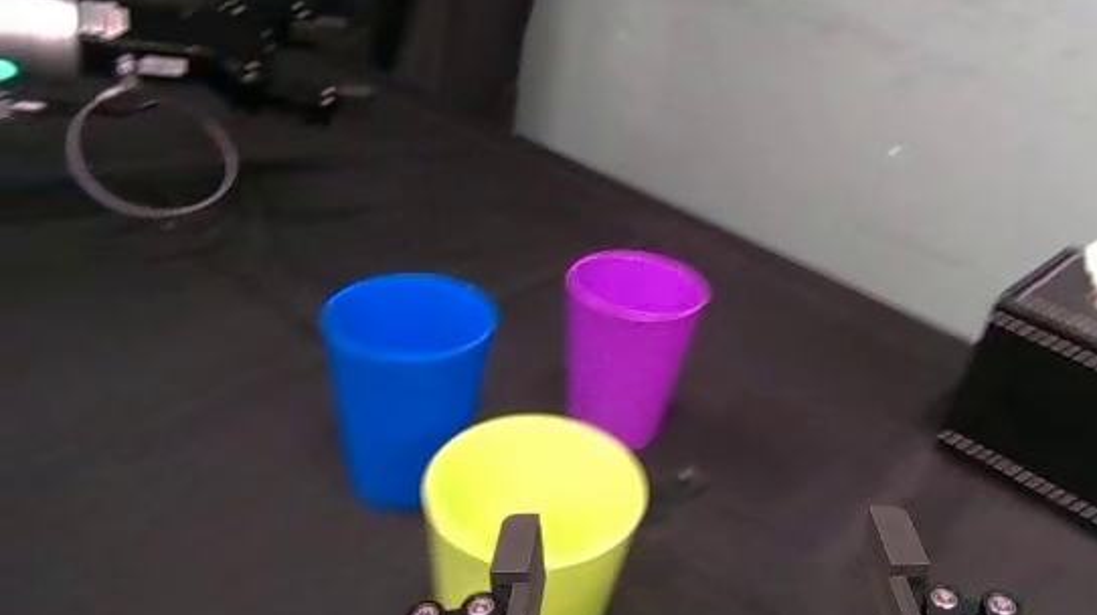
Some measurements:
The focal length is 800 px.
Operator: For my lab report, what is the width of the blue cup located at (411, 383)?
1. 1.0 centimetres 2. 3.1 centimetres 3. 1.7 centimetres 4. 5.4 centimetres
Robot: 4.
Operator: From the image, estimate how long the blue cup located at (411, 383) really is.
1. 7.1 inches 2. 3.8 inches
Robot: 2.
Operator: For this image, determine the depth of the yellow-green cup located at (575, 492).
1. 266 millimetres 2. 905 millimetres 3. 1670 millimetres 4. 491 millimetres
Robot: 1.
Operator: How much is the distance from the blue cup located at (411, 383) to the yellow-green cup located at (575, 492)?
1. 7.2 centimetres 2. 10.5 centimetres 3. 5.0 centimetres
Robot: 1.
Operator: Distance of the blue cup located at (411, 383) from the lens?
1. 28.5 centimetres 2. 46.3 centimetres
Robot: 1.
